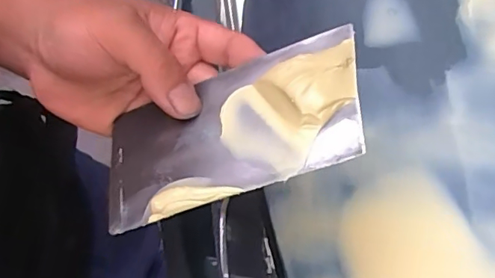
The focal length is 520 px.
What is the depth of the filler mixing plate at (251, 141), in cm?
25.3
